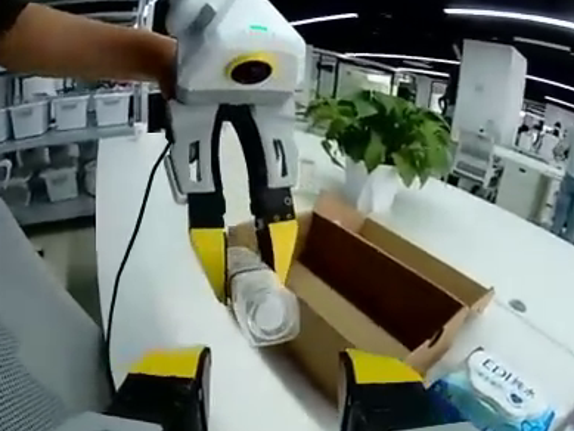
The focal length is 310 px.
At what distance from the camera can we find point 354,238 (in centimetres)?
43.9

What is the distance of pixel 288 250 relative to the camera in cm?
20.3

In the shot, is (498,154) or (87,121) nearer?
(87,121)

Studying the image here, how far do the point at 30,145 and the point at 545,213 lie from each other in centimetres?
480.3

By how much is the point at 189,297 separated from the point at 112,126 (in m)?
2.056

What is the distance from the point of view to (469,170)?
9.530ft

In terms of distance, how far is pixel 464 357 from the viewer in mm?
336

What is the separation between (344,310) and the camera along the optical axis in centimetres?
41.9

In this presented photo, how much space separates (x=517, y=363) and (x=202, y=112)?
48.7 centimetres

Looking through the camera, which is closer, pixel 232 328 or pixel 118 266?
pixel 232 328

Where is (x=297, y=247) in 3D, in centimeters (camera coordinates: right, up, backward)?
(1.7, -5.3, -52.0)

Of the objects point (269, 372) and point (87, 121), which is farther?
point (87, 121)

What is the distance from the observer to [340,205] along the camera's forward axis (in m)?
0.558

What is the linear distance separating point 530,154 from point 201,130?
17.366 ft

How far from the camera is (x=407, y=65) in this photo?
17.491 ft

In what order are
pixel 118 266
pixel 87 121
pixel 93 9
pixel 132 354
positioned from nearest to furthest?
pixel 132 354 < pixel 118 266 < pixel 87 121 < pixel 93 9

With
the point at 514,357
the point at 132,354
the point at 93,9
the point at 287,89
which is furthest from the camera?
the point at 93,9

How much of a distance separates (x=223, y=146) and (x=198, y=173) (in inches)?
45.47

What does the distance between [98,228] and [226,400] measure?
18.02 inches

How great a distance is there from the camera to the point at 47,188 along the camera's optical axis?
1866 millimetres

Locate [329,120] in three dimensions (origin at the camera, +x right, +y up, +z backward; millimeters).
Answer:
(105, 230, -728)

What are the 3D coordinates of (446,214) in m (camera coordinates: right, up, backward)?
(0.459, -0.001, -0.817)

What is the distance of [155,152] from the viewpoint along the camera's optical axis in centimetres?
112.8
